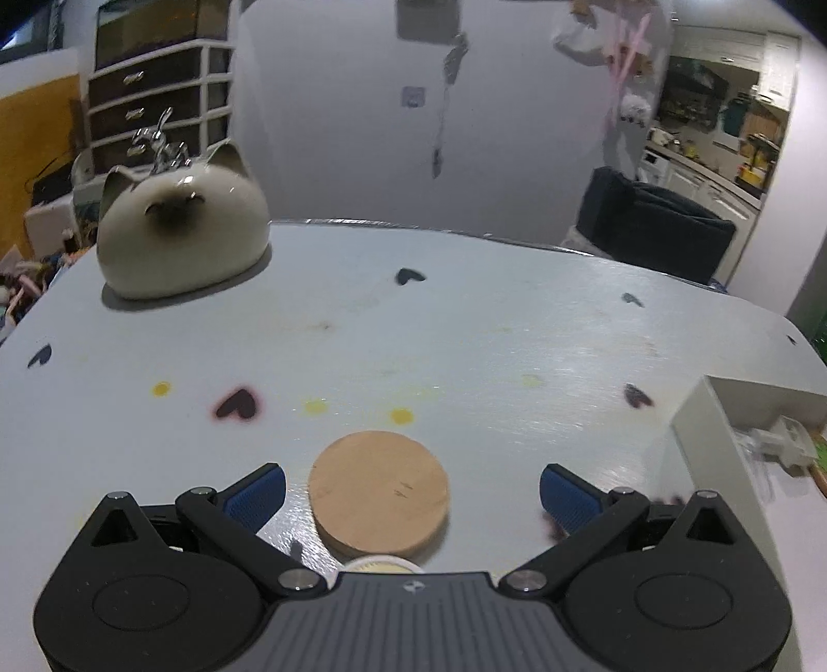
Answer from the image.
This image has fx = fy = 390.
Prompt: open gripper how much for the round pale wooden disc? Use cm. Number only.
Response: 6.6

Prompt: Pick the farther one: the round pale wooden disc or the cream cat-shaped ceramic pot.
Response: cream cat-shaped ceramic pot

